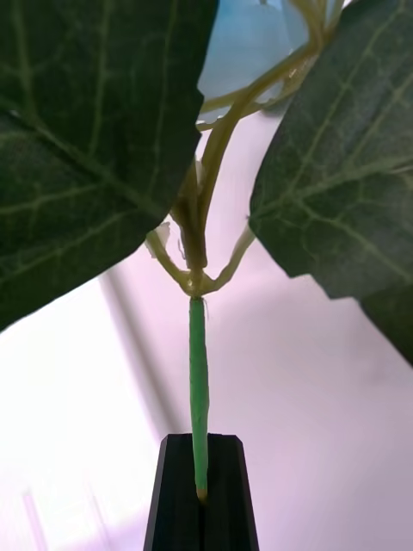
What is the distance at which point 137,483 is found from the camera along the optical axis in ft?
0.879

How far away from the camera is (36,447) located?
277mm

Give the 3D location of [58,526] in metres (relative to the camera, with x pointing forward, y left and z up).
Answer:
(0.262, 0.114, -0.197)

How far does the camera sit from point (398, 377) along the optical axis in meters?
0.284

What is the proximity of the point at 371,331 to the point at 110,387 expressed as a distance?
0.230 meters

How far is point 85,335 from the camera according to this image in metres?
0.295

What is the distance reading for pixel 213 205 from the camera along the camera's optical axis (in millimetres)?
325

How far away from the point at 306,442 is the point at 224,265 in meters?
0.164

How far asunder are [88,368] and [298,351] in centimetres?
18.2

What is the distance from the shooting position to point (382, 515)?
0.863 feet

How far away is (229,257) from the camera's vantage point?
1.024 ft

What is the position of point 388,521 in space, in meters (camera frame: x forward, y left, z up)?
(0.262, -0.144, -0.193)

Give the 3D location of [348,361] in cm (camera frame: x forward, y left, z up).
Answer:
(28.9, -12.3, -7.4)

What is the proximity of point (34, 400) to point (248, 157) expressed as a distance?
0.975ft

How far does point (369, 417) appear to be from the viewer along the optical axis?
27.8 centimetres

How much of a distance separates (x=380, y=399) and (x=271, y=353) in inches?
3.85

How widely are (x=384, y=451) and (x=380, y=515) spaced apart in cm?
4.7

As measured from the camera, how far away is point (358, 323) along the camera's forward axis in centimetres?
29.5
